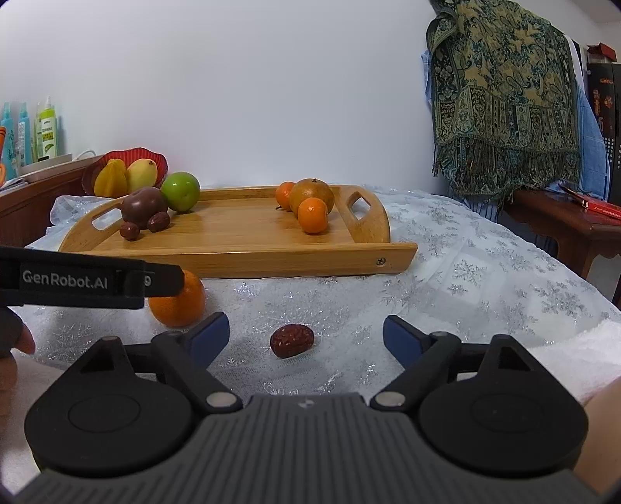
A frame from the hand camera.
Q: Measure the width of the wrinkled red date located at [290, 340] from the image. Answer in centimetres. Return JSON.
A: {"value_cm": 1.8}
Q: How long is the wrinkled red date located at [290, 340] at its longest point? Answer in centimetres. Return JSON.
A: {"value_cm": 2.6}
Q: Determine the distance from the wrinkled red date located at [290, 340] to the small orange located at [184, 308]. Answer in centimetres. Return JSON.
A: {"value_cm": 7.2}
